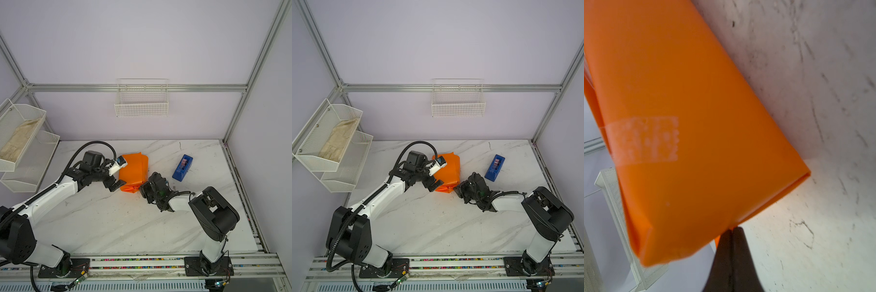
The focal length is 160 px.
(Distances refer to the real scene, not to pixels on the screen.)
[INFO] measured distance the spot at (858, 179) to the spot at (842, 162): 0.9 centimeters.
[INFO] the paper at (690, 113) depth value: 8.1 centimeters.
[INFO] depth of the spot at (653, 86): 8.2 centimeters.
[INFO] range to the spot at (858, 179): 7.5 centimeters.
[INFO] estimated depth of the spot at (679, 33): 9.2 centimeters.
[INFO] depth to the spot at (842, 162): 7.8 centimeters.
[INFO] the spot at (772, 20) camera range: 7.9 centimeters.
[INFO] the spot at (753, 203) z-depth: 8.2 centimeters.
